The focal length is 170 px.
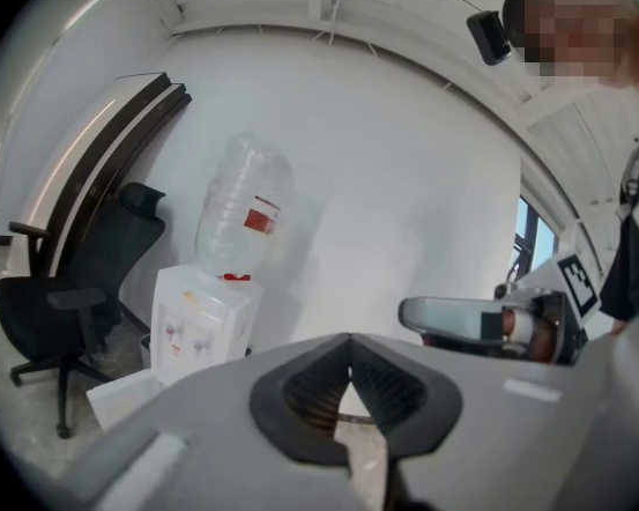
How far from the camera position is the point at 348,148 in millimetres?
865

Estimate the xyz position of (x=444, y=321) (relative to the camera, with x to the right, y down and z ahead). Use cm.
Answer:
(8.8, 4.9, 10.2)

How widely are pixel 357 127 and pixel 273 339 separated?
4.199 ft

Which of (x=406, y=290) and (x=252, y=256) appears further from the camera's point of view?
(x=406, y=290)

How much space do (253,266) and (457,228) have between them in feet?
3.608

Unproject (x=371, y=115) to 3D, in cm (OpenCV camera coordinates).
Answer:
(30.1, -87.1, 86.2)

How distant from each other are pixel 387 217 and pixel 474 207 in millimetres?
652

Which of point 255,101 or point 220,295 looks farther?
point 255,101

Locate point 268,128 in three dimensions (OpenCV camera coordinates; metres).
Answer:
(-0.313, -0.729, 0.869)

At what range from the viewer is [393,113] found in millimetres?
858

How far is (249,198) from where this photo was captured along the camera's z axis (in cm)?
48.5

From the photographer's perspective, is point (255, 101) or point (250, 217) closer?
point (250, 217)

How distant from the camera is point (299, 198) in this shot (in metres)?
0.870

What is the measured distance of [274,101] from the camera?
0.867 metres

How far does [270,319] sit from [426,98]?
1.789 meters

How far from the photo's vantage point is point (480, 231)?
85.5cm

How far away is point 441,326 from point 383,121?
119.6cm

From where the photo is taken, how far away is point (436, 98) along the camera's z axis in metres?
0.844

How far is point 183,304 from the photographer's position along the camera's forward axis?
17.15 inches

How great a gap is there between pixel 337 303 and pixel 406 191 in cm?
71.8

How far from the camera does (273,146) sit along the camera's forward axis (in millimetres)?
465
